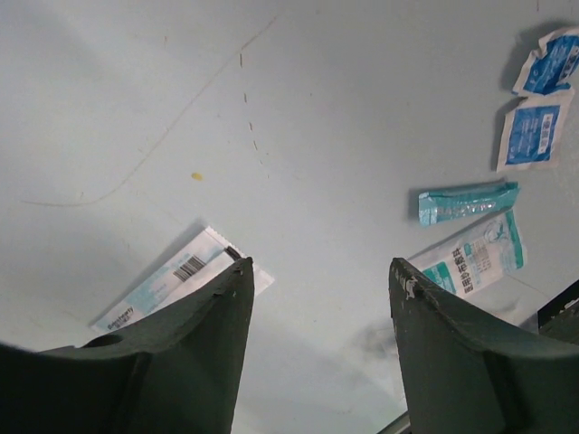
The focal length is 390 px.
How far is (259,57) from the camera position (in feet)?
0.68

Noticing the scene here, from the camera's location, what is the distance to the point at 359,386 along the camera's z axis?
31.8 cm

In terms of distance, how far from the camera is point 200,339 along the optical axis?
0.09 meters

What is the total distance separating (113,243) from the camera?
23.8 centimetres

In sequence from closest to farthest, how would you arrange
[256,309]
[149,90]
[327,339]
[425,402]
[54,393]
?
1. [54,393]
2. [425,402]
3. [149,90]
4. [256,309]
5. [327,339]

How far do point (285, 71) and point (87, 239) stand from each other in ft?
0.49

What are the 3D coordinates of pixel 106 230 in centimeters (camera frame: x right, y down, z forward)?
(-10.5, 0.8, 23.4)

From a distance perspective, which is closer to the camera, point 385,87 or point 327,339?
point 385,87

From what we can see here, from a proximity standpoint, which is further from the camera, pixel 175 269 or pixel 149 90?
pixel 175 269

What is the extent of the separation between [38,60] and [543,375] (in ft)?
0.76

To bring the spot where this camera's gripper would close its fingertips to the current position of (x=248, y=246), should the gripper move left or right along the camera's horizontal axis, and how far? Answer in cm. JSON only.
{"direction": "left", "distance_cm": 3.7}

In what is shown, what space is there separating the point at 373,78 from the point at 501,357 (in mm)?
195

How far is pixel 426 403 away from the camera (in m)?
0.09

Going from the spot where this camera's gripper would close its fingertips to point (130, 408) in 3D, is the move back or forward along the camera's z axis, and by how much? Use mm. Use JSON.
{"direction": "back", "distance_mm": 91}

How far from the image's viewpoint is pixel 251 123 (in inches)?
8.69

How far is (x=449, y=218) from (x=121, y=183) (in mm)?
208

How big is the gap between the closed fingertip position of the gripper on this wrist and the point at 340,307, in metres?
0.14

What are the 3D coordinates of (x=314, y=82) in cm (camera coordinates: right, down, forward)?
(1.4, -7.5, 21.6)

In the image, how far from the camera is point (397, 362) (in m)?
0.31

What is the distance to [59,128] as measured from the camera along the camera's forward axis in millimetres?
209

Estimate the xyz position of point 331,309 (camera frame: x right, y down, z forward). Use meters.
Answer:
(0.031, 0.068, 0.282)

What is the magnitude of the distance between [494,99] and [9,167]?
27.9cm

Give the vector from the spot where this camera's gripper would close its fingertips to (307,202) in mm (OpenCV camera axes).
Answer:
(0, -29, 96)

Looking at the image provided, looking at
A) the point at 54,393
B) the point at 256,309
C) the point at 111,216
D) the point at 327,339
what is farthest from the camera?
the point at 327,339

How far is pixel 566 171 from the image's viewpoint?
26.4 centimetres

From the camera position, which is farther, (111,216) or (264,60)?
(111,216)

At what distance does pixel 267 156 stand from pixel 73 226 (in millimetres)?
116
